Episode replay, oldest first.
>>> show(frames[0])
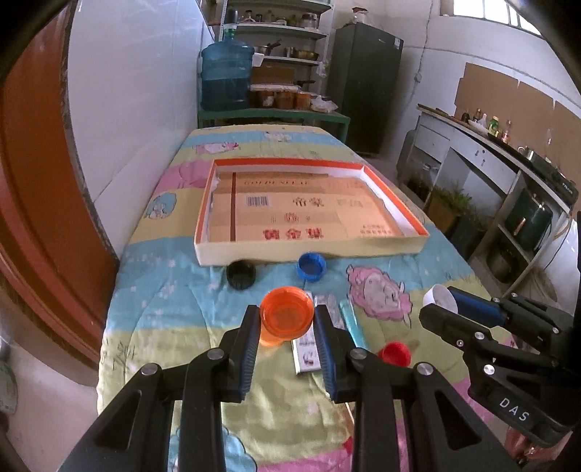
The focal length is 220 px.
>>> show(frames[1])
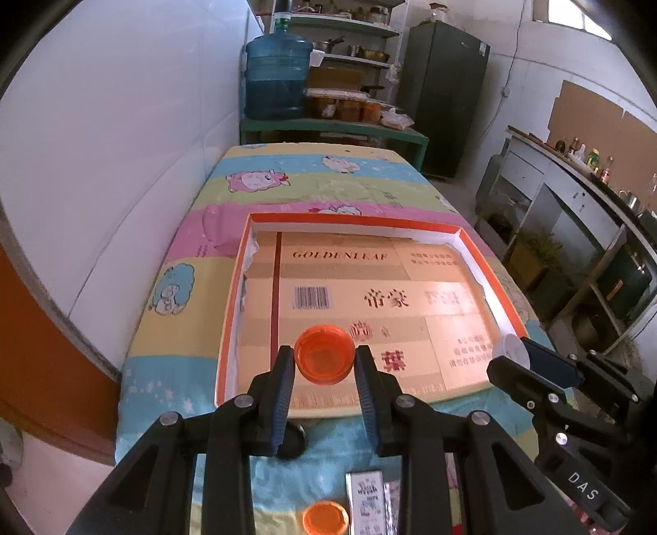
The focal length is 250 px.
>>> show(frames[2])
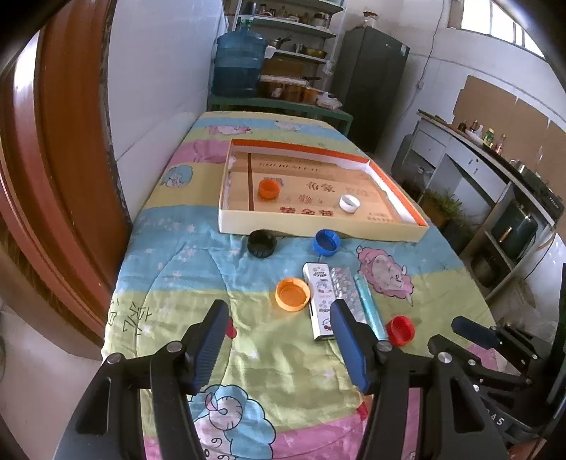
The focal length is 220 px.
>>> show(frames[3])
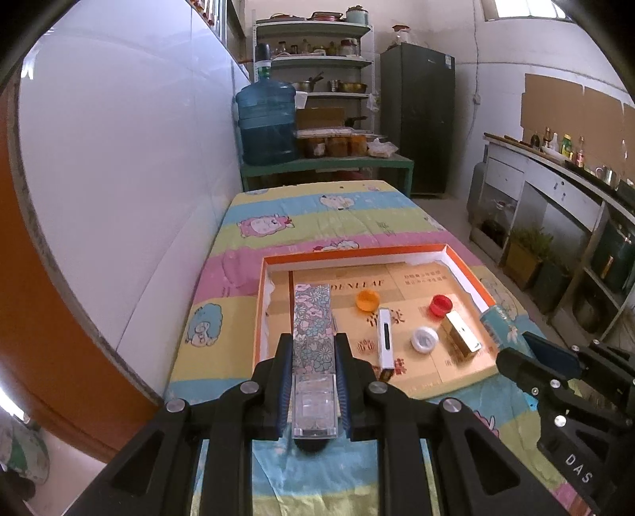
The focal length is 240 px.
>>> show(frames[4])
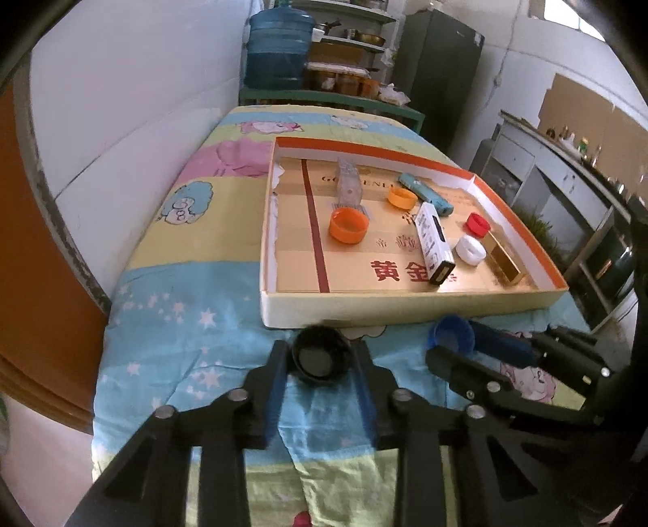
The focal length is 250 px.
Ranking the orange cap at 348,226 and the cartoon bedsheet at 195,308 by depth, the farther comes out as the orange cap.
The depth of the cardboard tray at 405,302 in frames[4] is 12.7 centimetres.
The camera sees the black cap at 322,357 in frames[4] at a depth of 12.5 centimetres.
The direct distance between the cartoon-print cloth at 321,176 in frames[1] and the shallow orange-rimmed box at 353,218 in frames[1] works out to 20.4 centimetres.
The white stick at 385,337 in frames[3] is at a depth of 23.7 centimetres.
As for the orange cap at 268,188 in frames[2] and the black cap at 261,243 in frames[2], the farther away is the orange cap.
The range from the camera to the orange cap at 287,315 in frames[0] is 12.2 centimetres.
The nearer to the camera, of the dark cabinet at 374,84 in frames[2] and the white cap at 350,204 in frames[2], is the white cap.
